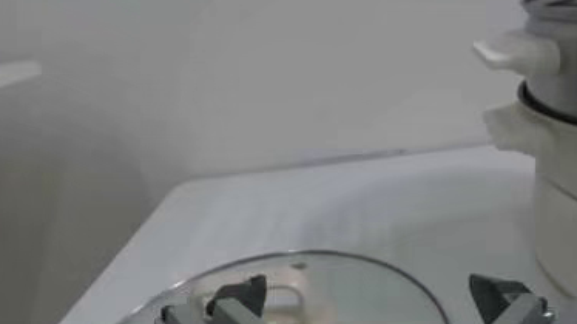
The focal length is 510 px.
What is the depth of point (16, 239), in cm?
80.4
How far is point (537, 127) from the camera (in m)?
0.36
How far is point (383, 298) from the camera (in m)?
0.42
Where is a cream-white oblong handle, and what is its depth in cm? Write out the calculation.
Pixel: (520, 53)
Endpoints: (475, 54), (559, 54)
Span in pixels = 559 − 475 = 84 px
Physical span ≈ 5.8 cm
Depth = focal length × physical span ÷ span in pixels = 510 × 5.8 ÷ 84 = 35.2 cm
